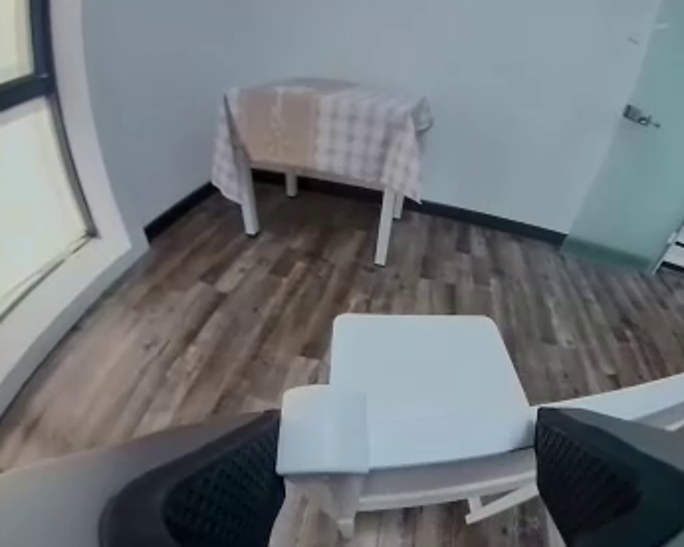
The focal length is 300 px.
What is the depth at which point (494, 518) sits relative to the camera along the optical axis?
2.105ft

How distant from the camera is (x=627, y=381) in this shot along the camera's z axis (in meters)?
0.907

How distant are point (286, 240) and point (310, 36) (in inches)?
44.83

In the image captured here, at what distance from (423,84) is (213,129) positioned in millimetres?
1296

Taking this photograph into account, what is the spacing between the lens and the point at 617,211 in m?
1.347

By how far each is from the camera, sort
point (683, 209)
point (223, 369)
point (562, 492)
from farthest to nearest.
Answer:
point (683, 209)
point (223, 369)
point (562, 492)

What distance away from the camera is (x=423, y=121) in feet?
4.712

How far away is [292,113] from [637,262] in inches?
93.61

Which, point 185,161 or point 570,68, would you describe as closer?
point 570,68

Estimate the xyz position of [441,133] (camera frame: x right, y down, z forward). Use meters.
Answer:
(0.537, -0.808, 1.549)

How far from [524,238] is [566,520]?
2075 mm

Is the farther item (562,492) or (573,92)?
(573,92)

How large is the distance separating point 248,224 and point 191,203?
502 mm

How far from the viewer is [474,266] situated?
4.955ft

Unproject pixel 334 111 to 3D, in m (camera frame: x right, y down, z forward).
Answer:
(-0.051, -0.611, 1.076)

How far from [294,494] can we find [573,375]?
3.695 feet

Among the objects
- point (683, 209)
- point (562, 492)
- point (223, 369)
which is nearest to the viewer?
point (562, 492)

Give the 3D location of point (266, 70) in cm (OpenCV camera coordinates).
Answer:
(-49.7, -118.8, 161.8)

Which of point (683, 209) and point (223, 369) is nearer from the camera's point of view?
point (223, 369)

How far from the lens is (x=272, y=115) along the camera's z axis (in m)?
1.157

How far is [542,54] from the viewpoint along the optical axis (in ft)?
3.588

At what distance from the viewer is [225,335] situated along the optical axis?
114.5cm

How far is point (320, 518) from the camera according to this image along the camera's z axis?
0.693 meters
